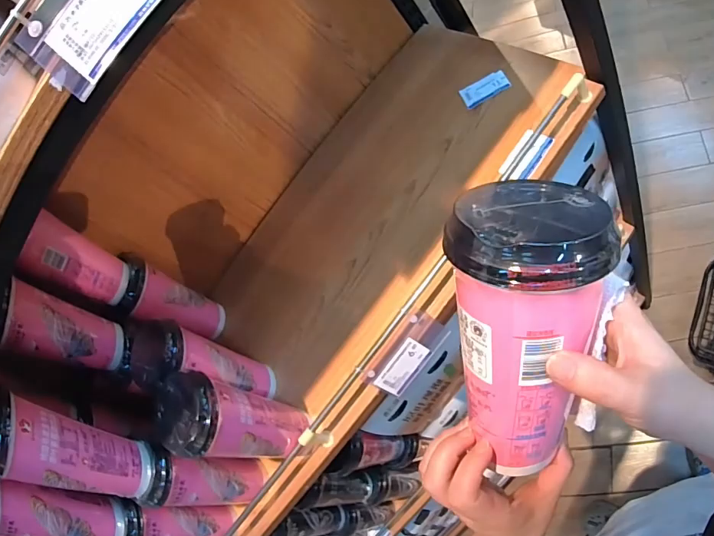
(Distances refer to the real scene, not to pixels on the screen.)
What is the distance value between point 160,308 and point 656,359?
58.7 cm

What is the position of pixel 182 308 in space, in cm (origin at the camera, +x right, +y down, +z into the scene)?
(-25.1, 6.1, 64.3)

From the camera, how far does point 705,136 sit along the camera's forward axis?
4.584 feet

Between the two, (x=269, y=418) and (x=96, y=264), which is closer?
(x=269, y=418)

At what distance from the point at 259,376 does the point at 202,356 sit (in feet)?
0.34

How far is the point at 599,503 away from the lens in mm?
1190

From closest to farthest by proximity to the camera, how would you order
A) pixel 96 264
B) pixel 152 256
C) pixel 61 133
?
1. pixel 61 133
2. pixel 96 264
3. pixel 152 256

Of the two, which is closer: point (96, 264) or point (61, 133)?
point (61, 133)

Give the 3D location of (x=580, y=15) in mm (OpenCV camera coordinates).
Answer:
(230, -268, 409)

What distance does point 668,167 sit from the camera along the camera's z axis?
145.2cm

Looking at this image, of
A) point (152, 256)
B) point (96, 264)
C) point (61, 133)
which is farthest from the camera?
point (152, 256)

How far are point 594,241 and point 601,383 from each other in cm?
6.8

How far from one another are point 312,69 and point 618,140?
478 millimetres

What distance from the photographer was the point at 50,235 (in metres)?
0.50

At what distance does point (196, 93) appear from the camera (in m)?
0.59

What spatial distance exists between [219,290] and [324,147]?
0.29 meters

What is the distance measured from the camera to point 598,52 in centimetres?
45.1

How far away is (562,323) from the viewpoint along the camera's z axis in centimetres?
21.3

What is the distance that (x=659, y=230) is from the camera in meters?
1.40

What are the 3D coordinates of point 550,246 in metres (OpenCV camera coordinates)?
(0.088, -0.009, 0.203)

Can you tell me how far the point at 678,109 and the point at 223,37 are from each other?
1777 millimetres

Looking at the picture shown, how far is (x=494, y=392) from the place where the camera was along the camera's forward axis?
0.792 feet
